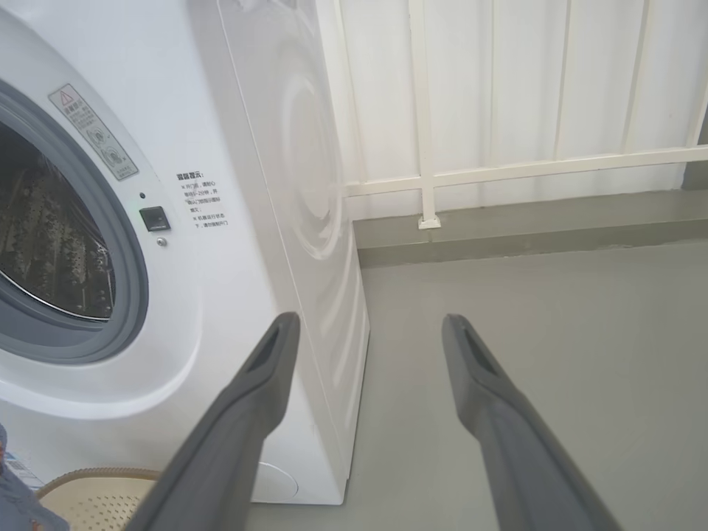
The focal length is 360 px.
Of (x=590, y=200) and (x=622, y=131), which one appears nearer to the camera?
(x=622, y=131)

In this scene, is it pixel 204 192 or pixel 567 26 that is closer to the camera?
pixel 204 192

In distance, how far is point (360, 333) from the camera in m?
0.750

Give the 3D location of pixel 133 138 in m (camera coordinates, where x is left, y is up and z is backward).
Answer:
(0.168, 0.097, -0.284)

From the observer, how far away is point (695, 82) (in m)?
0.983

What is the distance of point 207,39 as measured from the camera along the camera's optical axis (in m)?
0.262

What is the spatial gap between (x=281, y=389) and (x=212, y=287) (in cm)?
27.6

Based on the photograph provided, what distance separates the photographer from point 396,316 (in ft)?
3.047

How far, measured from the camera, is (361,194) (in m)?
1.244

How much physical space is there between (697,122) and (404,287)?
0.967 metres

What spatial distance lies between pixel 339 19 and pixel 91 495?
3.880ft

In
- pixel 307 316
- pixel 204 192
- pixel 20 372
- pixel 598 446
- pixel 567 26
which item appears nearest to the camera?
pixel 204 192

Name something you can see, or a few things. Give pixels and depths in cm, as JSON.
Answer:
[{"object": "white railing", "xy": [554, 158], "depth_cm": 110.4}, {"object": "washing machine", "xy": [222, 258], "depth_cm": 32.1}]

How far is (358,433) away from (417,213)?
84.7 centimetres

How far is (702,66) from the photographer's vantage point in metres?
0.964

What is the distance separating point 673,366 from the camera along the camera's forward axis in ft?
2.073

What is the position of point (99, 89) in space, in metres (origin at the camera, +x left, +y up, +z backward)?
(0.184, 0.127, -0.270)

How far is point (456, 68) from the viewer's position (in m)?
1.054
